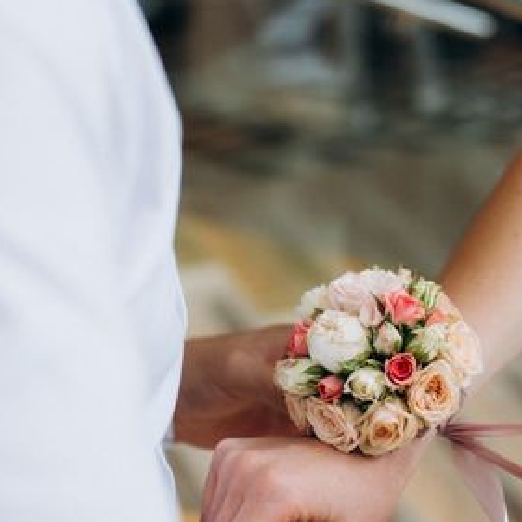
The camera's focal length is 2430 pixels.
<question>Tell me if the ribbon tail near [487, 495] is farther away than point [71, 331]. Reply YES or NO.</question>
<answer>YES</answer>
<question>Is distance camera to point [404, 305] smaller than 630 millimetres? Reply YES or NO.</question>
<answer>NO</answer>
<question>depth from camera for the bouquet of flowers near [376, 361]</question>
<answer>118.8 centimetres</answer>
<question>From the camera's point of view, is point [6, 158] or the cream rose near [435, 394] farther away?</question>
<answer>the cream rose near [435, 394]</answer>
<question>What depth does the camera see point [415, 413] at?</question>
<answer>118.7 centimetres</answer>
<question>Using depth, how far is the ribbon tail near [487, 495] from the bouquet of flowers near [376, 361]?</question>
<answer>10.2 centimetres</answer>
